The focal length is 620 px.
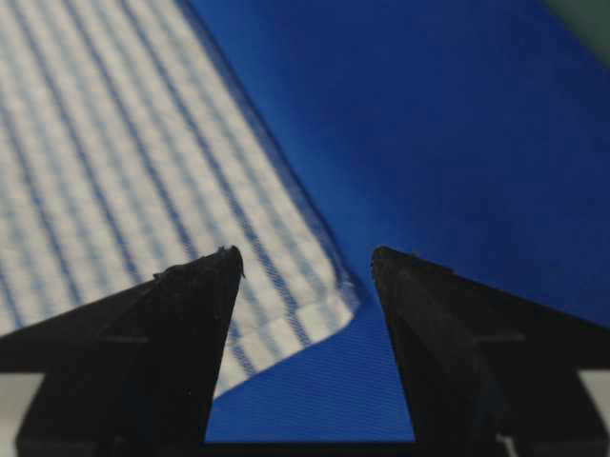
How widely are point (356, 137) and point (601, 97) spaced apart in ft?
0.400

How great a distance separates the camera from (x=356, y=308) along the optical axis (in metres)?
0.274

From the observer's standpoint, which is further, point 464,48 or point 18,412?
point 464,48

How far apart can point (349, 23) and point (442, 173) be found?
3.93 inches

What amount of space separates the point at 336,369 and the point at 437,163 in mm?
108

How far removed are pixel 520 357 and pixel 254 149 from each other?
0.770ft

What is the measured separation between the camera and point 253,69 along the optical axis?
0.318 m

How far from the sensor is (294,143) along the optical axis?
0.301 metres

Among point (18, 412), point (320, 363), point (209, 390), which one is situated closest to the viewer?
point (18, 412)

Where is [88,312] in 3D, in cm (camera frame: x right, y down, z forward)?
(-3.3, 1.1, 9.5)

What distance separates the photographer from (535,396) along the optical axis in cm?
7.7

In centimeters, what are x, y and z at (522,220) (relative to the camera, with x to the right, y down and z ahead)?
(10.1, -0.9, 28.0)

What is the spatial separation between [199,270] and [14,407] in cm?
5.1

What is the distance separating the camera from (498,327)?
0.303ft

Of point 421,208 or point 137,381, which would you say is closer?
point 137,381

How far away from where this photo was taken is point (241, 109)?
0.310 meters

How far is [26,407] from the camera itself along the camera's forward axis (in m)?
0.076

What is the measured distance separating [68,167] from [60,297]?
67mm

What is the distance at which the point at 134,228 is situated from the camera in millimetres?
294

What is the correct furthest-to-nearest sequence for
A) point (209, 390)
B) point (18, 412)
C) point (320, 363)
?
point (320, 363) > point (209, 390) > point (18, 412)

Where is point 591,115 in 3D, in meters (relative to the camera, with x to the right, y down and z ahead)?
(0.140, -0.060, 0.297)

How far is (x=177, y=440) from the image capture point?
11.0cm

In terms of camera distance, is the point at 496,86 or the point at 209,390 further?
the point at 496,86
